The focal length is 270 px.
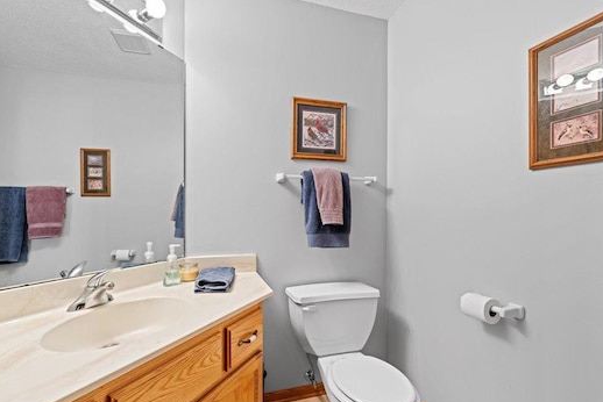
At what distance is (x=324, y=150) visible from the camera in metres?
1.67

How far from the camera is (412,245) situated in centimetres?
162

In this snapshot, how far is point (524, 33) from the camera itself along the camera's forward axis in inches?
44.4

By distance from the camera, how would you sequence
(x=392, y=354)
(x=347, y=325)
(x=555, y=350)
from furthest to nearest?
(x=392, y=354) > (x=347, y=325) > (x=555, y=350)

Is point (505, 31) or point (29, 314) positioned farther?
point (505, 31)

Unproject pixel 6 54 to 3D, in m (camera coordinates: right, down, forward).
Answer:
(-1.00, -0.50, 0.83)

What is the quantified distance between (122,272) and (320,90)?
4.79 feet

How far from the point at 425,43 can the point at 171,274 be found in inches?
71.0

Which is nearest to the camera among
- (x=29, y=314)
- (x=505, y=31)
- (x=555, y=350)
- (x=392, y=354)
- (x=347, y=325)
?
(x=29, y=314)

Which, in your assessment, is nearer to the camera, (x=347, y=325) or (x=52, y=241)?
(x=52, y=241)

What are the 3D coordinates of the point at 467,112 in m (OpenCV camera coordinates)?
(0.76, -0.41, 1.34)

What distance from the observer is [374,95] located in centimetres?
181

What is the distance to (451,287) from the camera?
1383 millimetres

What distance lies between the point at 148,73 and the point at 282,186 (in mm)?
882

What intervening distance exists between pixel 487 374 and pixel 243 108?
1735 mm

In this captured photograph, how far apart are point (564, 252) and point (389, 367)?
814 millimetres

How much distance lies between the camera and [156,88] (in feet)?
4.13

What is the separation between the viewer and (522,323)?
110 centimetres

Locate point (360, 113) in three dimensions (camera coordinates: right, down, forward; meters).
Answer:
(0.36, -0.56, 1.77)

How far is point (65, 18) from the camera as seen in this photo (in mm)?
983

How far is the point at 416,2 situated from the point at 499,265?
147cm

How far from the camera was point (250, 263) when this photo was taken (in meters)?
1.48

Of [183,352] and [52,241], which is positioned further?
[52,241]
